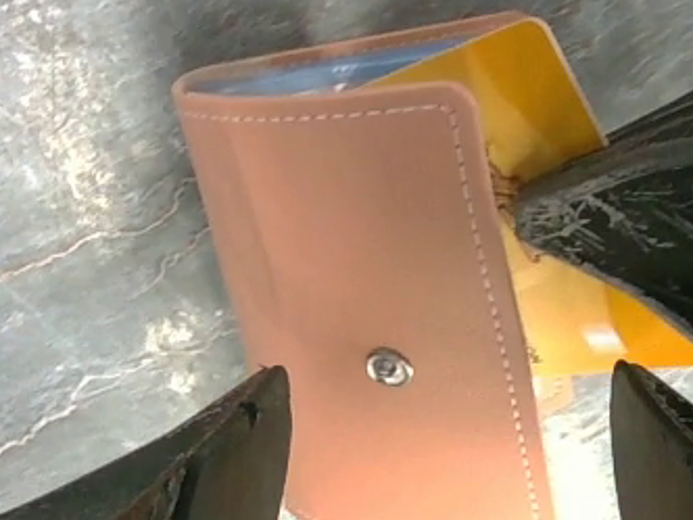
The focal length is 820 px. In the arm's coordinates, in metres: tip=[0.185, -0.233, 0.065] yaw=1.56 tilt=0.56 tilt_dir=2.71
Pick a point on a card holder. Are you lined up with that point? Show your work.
Card holder: at (380, 328)
Where the gripper would land: (446, 388)
Gap right in the picture ≈ -0.011 m
Gap up in the picture ≈ 0.011 m
Picture right, in the arm's axes = (cos(yaw), sin(yaw)) = (cos(1.56), sin(1.56)) = (0.011, 1.000)
Picture up, in the arm's axes = (-sin(yaw), cos(yaw)) = (-1.000, 0.011)
Move = gap right * picture right + gap up * picture up = -0.011 * (0.011, 1.000) + 0.011 * (-1.000, 0.011) = (-0.011, -0.011) m
Goal = tip + move = (0.185, -0.233) + (-0.011, -0.011) = (0.174, -0.244) m
Length of the move = sqrt((-0.011)^2 + (-0.011)^2) = 0.016 m
Lined up (within 0.02 m)? 0.016 < 0.02, so yes
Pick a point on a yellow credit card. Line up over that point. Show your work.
Yellow credit card: at (535, 136)
Where the gripper would land: (446, 388)
Gap right in the picture ≈ 0.021 m
Gap up in the picture ≈ 0.043 m
Picture right, in the arm's axes = (cos(yaw), sin(yaw)) = (cos(1.56), sin(1.56)) = (0.011, 1.000)
Picture up, in the arm's axes = (-sin(yaw), cos(yaw)) = (-1.000, 0.011)
Move = gap right * picture right + gap up * picture up = 0.021 * (0.011, 1.000) + 0.043 * (-1.000, 0.011) = (-0.043, 0.021) m
Goal = tip + move = (0.185, -0.233) + (-0.043, 0.021) = (0.142, -0.212) m
Length of the move = sqrt((-0.043)^2 + 0.021^2) = 0.048 m
Lined up before the move (within 0.02 m)? 0.048 >= 0.02, so no
